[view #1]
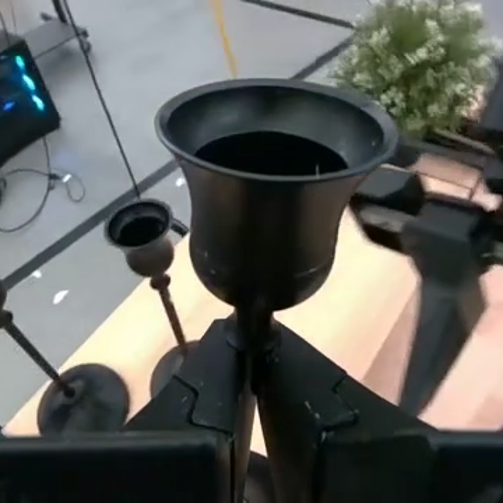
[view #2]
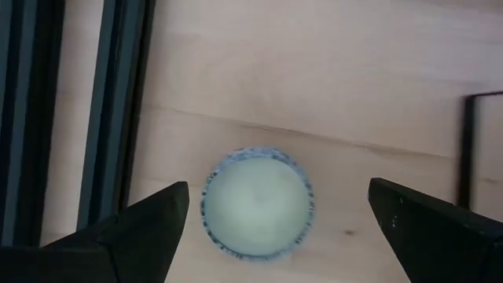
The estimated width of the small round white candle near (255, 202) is 60 millimeters.
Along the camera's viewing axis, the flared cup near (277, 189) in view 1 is 67 millimeters out.
